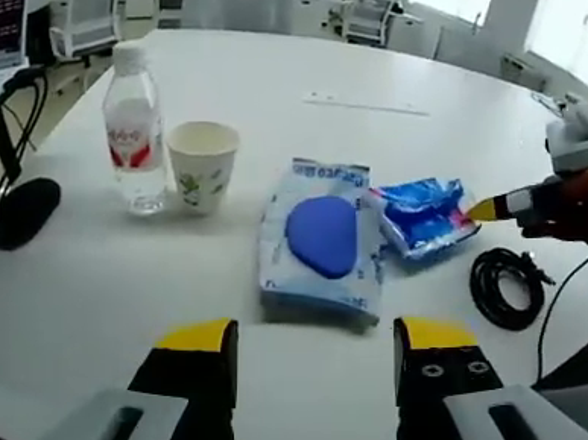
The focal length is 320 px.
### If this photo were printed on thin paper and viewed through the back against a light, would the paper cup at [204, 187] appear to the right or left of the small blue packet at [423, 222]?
right

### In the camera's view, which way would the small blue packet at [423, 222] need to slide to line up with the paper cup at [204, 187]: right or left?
left

